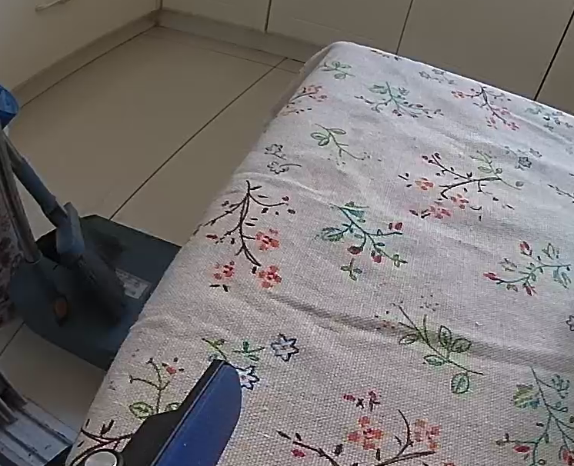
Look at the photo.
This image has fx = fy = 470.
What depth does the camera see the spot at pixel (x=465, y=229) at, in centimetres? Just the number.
21.6
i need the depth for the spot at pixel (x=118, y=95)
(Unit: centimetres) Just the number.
108.8
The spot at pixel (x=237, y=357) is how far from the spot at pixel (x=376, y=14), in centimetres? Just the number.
111.8
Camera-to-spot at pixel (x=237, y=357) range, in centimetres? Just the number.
15.7
